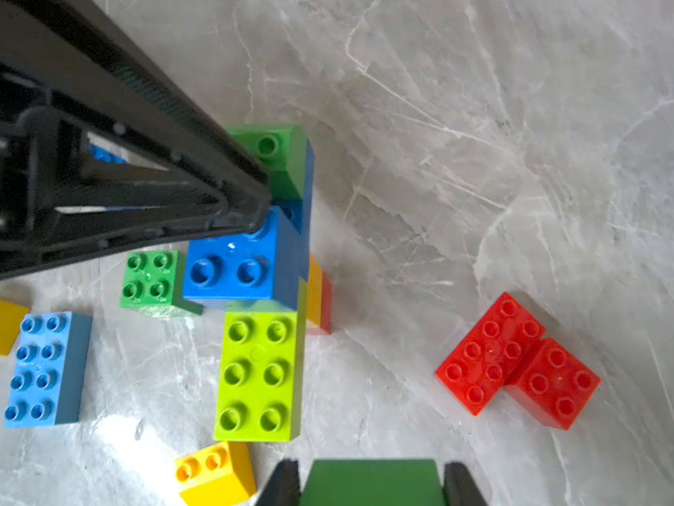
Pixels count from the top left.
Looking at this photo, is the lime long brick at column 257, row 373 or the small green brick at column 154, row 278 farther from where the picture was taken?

Looks like the small green brick.

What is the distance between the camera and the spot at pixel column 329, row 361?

Maybe 270 mm.

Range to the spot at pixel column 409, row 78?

Around 318 mm.

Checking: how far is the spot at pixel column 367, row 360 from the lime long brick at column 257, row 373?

roughly 109 mm

